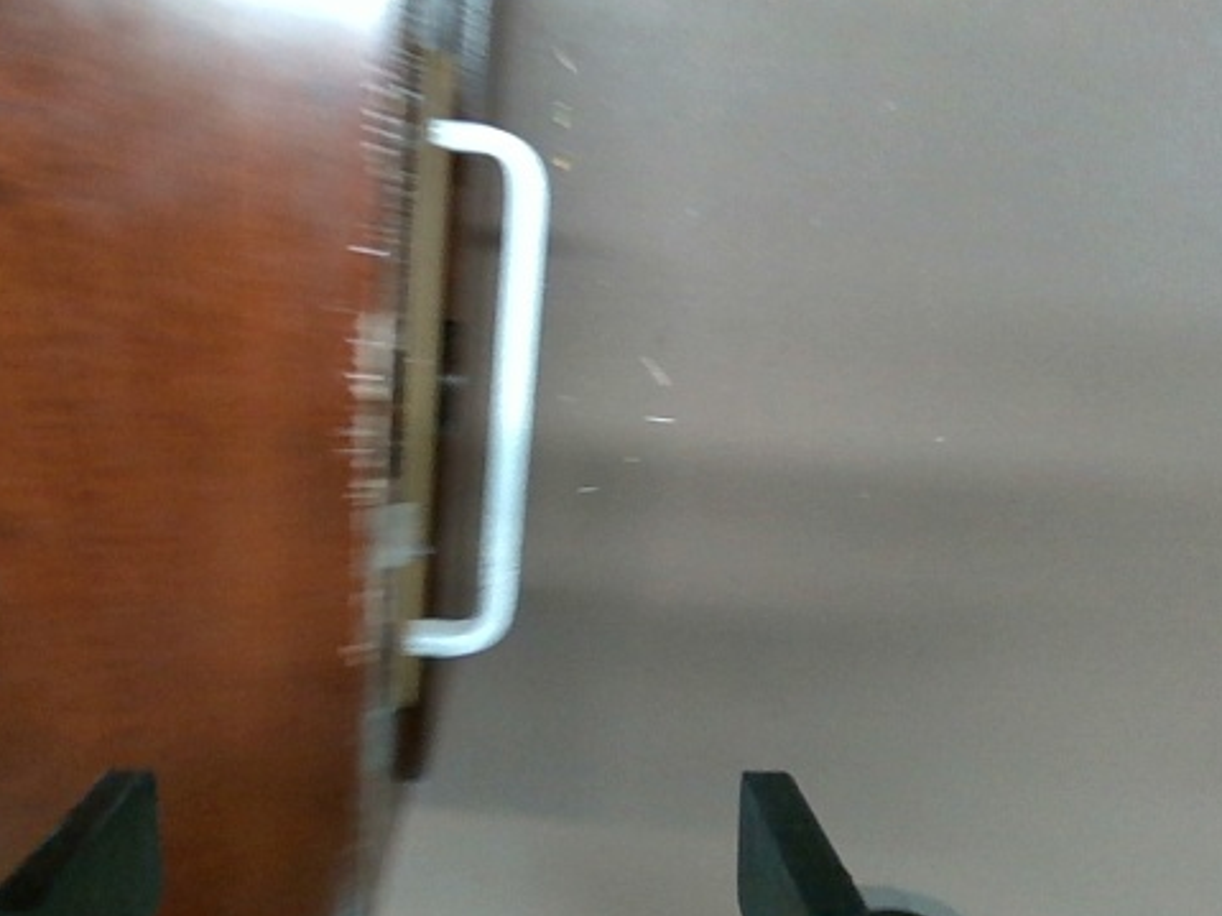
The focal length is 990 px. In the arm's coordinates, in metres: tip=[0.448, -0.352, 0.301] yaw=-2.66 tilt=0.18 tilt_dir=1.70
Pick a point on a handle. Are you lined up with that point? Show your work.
Handle: at (508, 391)
Going straight down, the gripper lands at: (511, 481)
Error right in the picture: about -0.001 m
Error up in the picture: about 0.029 m
Picture right, in the arm's axes = (cos(yaw), sin(yaw)) = (cos(-2.66), sin(-2.66)) = (-0.886, -0.463)
Picture up, in the arm's axes = (-sin(yaw), cos(yaw)) = (0.463, -0.886)
Move = error right * picture right + error up * picture up = -0.001 * (-0.886, -0.463) + 0.029 * (0.463, -0.886) = (0.014, -0.025) m
Goal = tip + move = (0.448, -0.352) + (0.014, -0.025) = (0.462, -0.377) m
Length of the move = sqrt(0.014^2 + (-0.025)^2) = 0.029 m
Lined up (within 0.02 m)? 0.029 >= 0.02, so no
